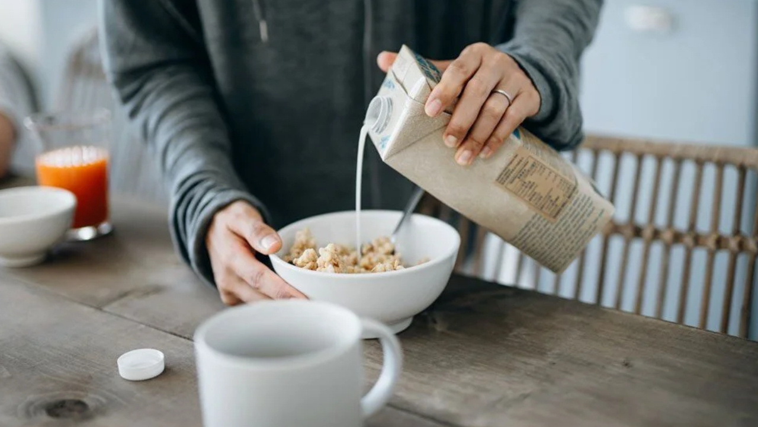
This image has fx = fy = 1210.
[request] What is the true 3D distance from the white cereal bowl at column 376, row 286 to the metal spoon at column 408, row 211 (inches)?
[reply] about 5.6 inches
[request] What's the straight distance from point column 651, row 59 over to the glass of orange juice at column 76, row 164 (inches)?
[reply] about 34.9 inches
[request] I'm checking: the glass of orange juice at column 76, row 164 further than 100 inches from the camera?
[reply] no
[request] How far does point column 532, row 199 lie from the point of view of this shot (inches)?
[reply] about 39.4 inches
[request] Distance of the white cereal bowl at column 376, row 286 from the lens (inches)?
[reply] about 37.3 inches
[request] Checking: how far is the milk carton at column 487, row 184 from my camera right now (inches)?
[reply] about 39.0 inches
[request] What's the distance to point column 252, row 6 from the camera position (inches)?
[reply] about 50.0 inches
